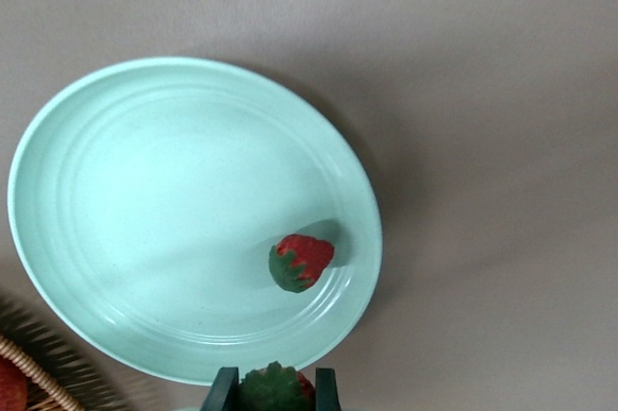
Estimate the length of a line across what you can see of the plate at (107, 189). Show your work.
True size ≈ 19.2 cm
Opposite edges: (17, 249), (371, 188)
Apparent size = √((371 - 17)² + (249 - 188)²) = 359 px
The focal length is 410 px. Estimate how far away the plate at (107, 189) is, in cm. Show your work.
Depth = focal length × true size / apparent size = 410 × 19.2 / 359 = 21.9 cm
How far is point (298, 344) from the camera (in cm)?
25.9
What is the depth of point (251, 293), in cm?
25.8
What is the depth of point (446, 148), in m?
0.218
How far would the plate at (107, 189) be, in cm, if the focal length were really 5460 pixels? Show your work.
Depth = focal length × true size / apparent size = 5460 × 19.2 / 359 = 292.0 cm
